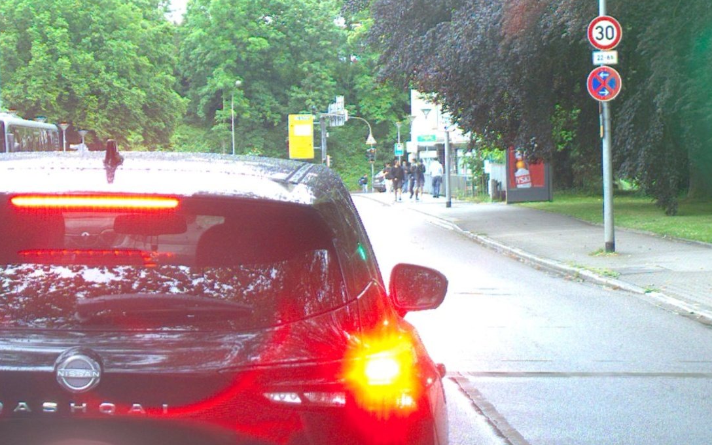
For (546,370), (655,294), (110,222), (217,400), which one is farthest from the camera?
(655,294)

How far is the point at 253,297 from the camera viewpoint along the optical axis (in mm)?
5203

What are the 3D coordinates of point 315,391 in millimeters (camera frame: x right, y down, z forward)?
(-94, 388, 5176)

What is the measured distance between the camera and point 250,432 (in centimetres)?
512

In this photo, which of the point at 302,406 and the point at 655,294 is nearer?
the point at 302,406

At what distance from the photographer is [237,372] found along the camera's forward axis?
17.0 ft

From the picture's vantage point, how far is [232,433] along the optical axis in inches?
205

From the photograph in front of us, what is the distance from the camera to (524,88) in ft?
209

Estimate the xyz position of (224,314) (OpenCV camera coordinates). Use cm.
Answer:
(-31, 21, 525)

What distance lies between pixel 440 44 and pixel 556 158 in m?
14.4

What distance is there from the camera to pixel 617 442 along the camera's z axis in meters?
13.6

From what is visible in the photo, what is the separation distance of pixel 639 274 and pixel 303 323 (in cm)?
2795

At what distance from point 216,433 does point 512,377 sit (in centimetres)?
1270

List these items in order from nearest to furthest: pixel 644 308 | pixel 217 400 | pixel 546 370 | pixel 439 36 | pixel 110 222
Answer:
1. pixel 217 400
2. pixel 110 222
3. pixel 546 370
4. pixel 644 308
5. pixel 439 36

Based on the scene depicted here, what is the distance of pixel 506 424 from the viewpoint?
1414 centimetres

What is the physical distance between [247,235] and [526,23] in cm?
4631

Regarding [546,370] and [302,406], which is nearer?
[302,406]

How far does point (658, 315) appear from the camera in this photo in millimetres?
24940

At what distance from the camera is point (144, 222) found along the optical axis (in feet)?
18.0

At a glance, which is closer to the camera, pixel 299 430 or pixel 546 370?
pixel 299 430

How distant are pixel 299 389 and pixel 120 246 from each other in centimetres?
52

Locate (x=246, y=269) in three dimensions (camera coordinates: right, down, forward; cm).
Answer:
(-26, 11, 537)

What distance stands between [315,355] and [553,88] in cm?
5271
